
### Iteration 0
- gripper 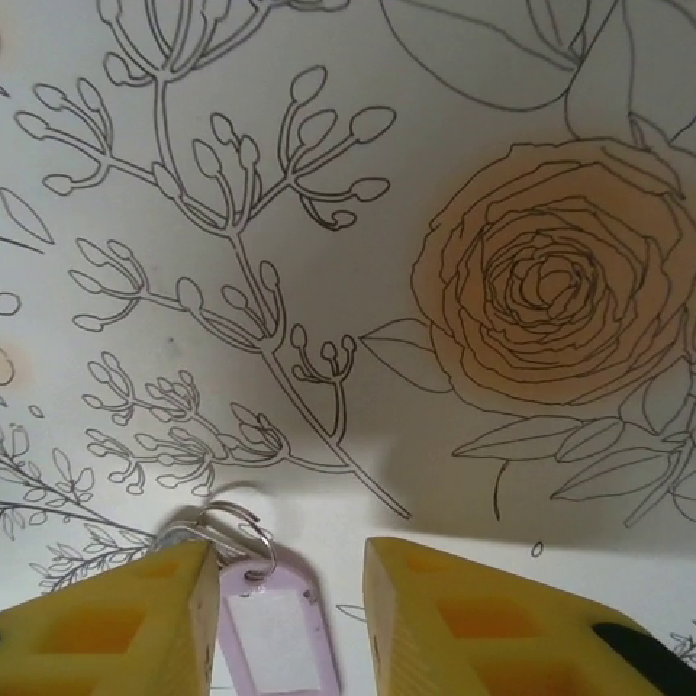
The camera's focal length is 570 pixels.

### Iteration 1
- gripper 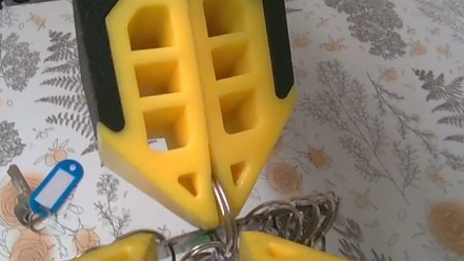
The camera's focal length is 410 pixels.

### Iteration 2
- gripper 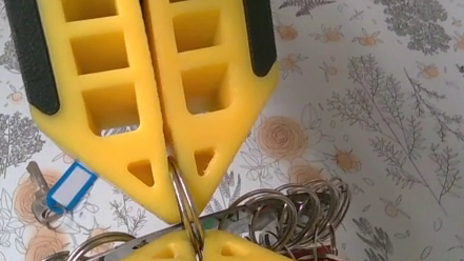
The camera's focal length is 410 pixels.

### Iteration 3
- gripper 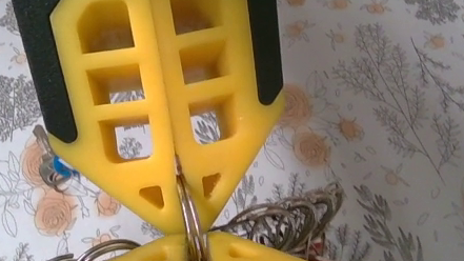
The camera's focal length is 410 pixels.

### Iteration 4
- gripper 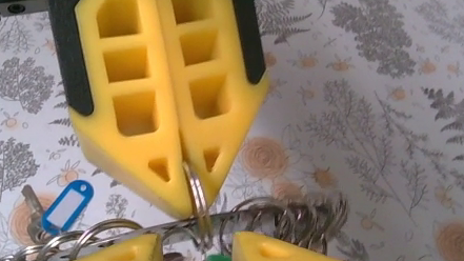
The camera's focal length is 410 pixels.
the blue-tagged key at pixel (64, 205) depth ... 324 mm
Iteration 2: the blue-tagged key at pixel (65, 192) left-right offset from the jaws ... 96 mm to the left
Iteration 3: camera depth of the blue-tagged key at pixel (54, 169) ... 307 mm
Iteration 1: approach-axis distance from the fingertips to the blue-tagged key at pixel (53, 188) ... 182 mm
